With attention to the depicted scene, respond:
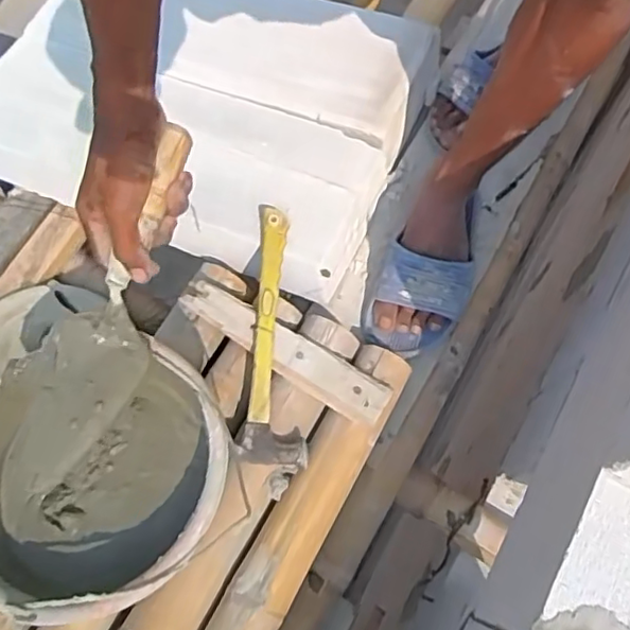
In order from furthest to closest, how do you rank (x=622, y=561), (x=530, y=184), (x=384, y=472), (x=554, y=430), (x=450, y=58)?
(x=450, y=58) → (x=530, y=184) → (x=384, y=472) → (x=554, y=430) → (x=622, y=561)

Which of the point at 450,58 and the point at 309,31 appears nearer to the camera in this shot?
the point at 309,31

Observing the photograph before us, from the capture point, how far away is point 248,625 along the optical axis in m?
0.631

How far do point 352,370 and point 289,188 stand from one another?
23.7 cm

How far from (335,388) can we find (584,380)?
0.849 feet

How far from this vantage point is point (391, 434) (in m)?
0.756

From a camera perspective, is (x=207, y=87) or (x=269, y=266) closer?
(x=269, y=266)

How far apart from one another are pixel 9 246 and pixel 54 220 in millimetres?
73

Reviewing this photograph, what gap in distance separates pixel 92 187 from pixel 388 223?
1.501 ft

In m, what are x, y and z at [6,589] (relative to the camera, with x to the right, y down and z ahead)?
(-0.251, 0.223, 0.521)

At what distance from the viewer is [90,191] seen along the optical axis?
493 millimetres

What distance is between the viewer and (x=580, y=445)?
1.843ft

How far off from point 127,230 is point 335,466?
0.342 m

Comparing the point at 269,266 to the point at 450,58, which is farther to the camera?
the point at 450,58

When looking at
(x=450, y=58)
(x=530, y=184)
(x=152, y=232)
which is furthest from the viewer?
(x=450, y=58)

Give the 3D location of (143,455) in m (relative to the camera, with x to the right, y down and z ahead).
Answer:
(-0.161, 0.132, 0.602)

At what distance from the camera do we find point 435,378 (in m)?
0.792

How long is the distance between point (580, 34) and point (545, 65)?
4.5 centimetres

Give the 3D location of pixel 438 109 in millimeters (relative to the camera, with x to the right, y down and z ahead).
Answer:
(171, -284, 885)

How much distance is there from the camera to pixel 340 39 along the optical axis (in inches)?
33.96

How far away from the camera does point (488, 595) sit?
599mm

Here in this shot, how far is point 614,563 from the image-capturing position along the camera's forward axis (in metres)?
0.463

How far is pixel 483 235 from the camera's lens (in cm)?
83.9
